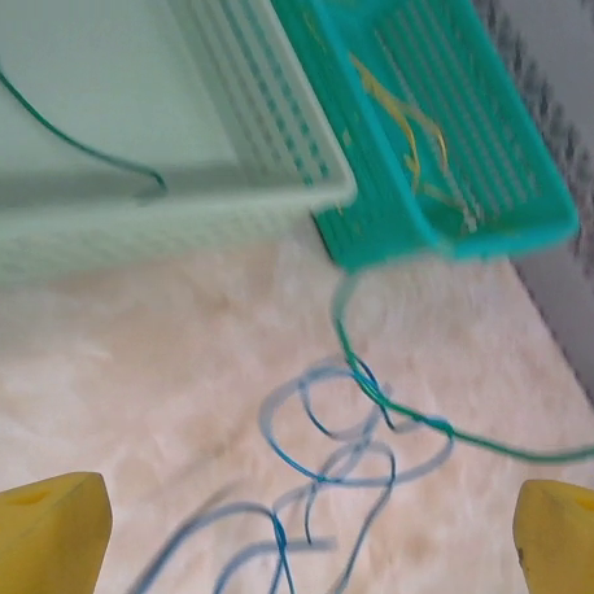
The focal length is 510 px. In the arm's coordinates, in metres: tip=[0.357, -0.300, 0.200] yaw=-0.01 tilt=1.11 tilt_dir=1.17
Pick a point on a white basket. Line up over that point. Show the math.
White basket: pixel (256, 162)
Spot straight below the gripper: (56, 559)
Error right in the picture ≈ 0.064 m
Error up in the picture ≈ 0.258 m
Picture right, in the arm's axes = (cos(yaw), sin(yaw)) = (cos(-0.01), sin(-0.01)) = (1.000, -0.010)
Picture up, in the arm's axes = (-sin(yaw), cos(yaw)) = (0.010, 1.000)
Move = error right * picture right + error up * picture up = 0.064 * (1.000, -0.010) + 0.258 * (0.010, 1.000) = (0.067, 0.257) m
New position = tip + move = (0.357, -0.300) + (0.067, 0.257) = (0.424, -0.043) m
Length of the move = sqrt(0.067^2 + 0.257^2) = 0.266 m
Lined up before the move (within 0.02 m)? 0.266 >= 0.02, so no
